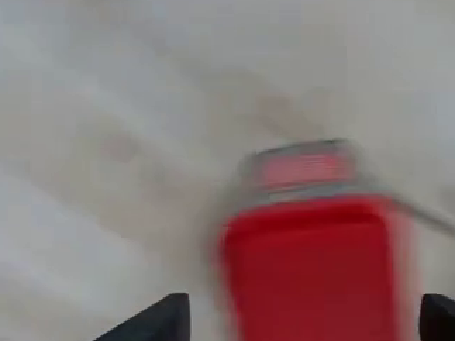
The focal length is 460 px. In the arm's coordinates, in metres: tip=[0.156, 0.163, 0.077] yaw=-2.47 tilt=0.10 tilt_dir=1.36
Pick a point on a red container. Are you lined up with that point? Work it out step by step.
Red container: pixel (320, 303)
Going straight down, the gripper lands at: (309, 293)
Offset right in the image ≈ 0.003 m
Offset up in the image ≈ -0.003 m
Image right, in the arm's axes = (cos(yaw), sin(yaw)) = (cos(-2.47), sin(-2.47)) = (-0.783, -0.622)
Image up, in the arm's axes = (-sin(yaw), cos(yaw)) = (0.622, -0.783)
Move = offset right × image right + offset up × image up = 0.003 × (-0.783, -0.622) + (-0.003) × (0.622, -0.783) = (-0.004, 0.000) m
Target = tip + move = (0.156, 0.163) + (-0.004, 0.000) = (0.152, 0.163) m
Distance to move = √((-0.004)² + 0.000²) = 0.004 m
Lined up (within 0.02 m)? 0.004 < 0.02, so yes
